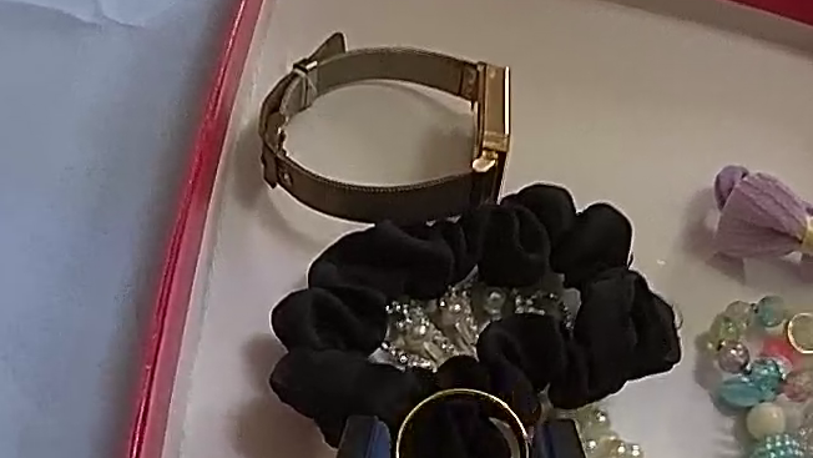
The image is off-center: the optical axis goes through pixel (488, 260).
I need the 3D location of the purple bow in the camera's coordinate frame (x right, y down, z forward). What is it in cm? (7.8, -0.8, 18.9)
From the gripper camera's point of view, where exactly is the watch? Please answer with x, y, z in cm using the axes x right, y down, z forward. (-3.3, -4.7, 19.6)
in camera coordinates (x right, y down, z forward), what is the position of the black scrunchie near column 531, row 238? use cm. (1.6, -0.2, 16.6)
